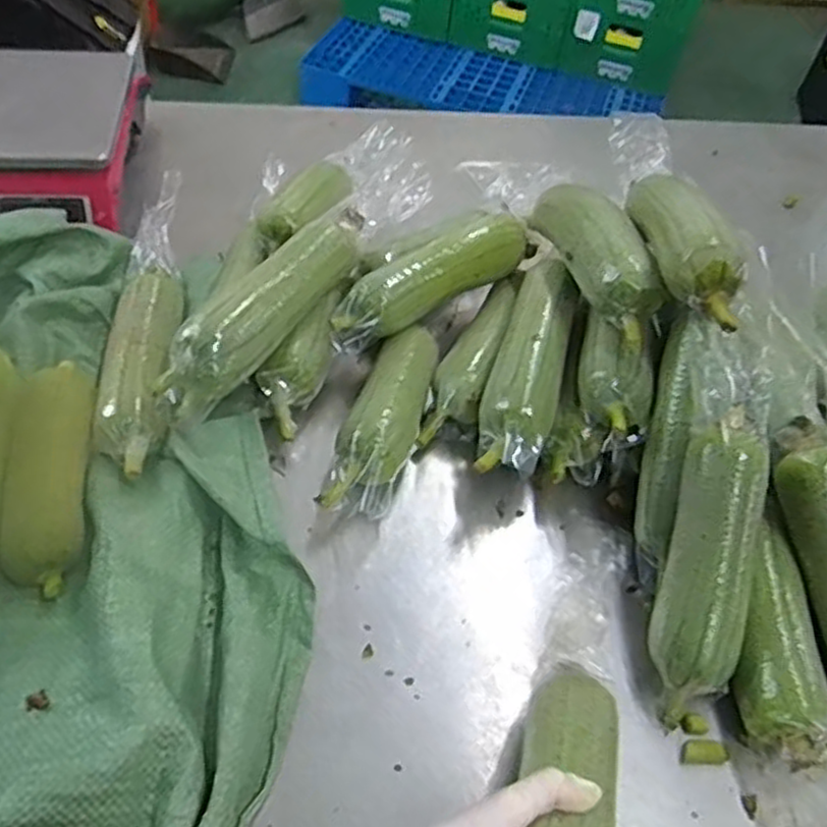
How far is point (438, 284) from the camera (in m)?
0.73
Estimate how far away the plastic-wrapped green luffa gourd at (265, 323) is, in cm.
69.3
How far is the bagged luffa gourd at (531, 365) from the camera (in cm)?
68.1
